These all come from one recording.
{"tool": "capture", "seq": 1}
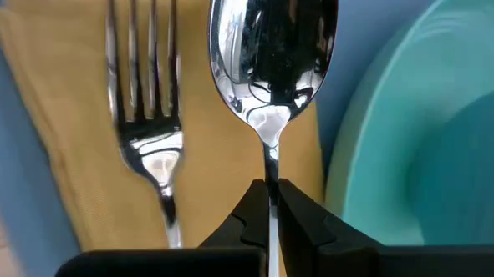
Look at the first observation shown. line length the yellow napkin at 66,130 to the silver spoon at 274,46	0.076 m
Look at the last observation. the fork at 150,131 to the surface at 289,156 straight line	0.071 m
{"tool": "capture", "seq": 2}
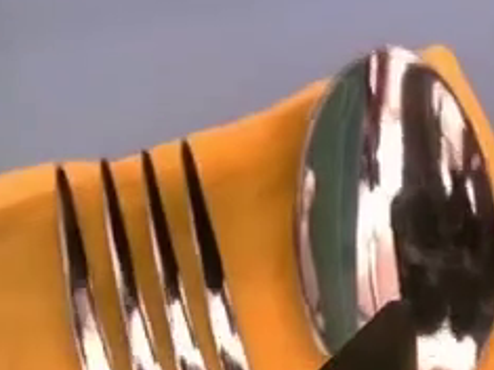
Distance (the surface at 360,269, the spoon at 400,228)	0.010 m
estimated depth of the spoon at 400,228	0.117 m
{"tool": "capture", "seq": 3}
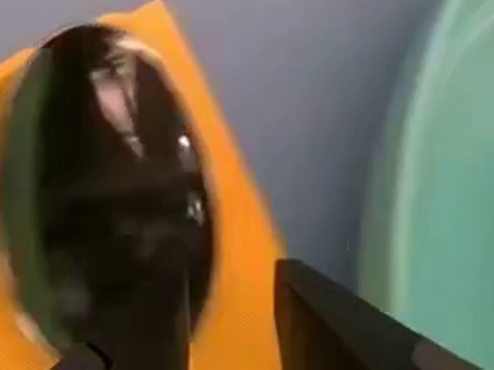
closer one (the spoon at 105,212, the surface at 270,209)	The spoon at 105,212
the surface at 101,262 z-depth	0.102 m
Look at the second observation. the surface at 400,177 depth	0.118 m
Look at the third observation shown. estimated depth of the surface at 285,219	0.149 m
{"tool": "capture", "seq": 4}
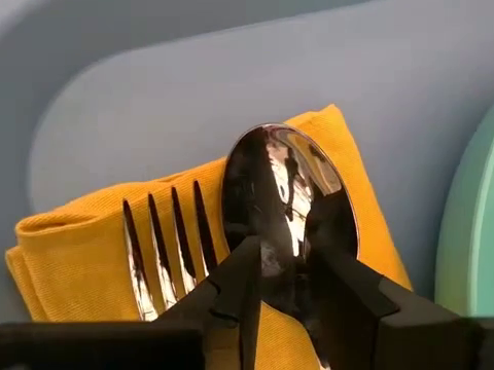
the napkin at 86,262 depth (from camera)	0.089 m
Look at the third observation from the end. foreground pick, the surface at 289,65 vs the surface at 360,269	The surface at 360,269
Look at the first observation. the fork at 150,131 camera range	0.106 m
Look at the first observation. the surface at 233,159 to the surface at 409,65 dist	0.125 m
